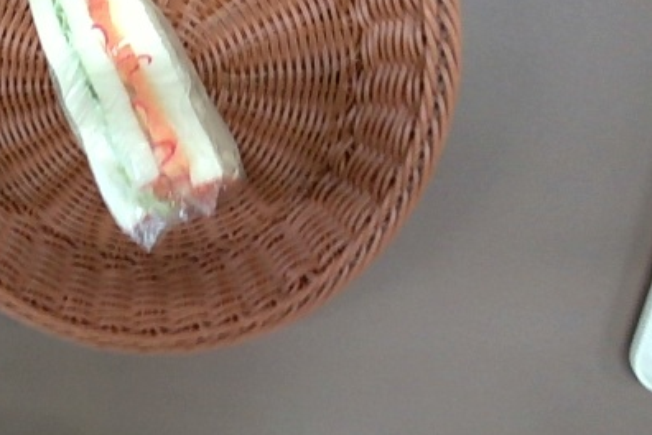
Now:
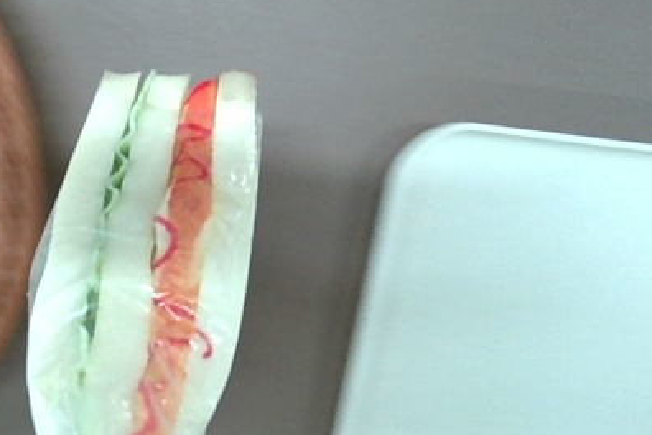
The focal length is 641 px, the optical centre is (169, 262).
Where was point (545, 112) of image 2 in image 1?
out of view
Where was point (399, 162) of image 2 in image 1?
out of view
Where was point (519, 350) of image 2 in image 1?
out of view
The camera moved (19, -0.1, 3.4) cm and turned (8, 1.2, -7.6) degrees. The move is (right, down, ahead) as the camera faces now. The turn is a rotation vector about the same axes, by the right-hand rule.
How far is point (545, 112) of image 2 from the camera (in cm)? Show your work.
Match in image 1: out of view, so can't triangulate
Depth ≈ 29.7 cm
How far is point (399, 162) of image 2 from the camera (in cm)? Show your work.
Match in image 1: out of view, so can't triangulate
Depth ≈ 30.6 cm
